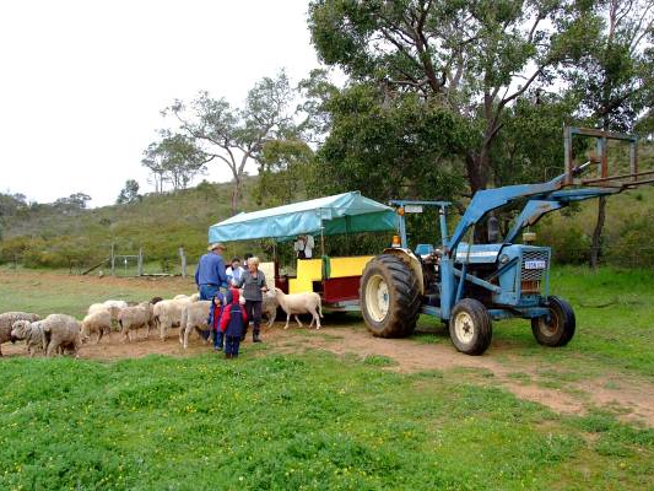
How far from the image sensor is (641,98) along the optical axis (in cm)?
1545

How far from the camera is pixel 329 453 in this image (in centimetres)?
445

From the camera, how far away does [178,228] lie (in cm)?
4763

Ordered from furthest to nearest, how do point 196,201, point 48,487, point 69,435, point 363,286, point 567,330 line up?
point 196,201 → point 363,286 → point 567,330 → point 69,435 → point 48,487

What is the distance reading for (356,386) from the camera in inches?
262

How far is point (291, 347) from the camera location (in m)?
9.56

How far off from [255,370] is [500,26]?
35.9 feet

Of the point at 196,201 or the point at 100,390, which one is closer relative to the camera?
the point at 100,390

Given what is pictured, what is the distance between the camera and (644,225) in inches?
817

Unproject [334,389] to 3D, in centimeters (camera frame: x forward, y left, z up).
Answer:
(644, -8, -165)

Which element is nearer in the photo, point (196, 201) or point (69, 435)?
point (69, 435)

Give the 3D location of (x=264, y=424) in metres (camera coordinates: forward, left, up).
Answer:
(5.26, 0.59, -1.68)

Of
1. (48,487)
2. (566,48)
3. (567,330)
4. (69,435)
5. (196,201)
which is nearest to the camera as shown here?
(48,487)

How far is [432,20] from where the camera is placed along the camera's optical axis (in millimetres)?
15012

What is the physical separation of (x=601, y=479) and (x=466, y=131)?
10.5m

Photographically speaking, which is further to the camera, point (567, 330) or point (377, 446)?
point (567, 330)

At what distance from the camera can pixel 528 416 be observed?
5.49 metres

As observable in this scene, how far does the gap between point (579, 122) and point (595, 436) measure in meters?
11.0

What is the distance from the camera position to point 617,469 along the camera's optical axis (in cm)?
430

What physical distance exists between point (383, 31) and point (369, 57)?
76 centimetres

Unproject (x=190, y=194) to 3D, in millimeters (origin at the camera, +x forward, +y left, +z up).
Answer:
(63193, 15402, 5754)

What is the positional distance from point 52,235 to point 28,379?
50921mm

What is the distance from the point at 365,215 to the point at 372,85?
3696 mm
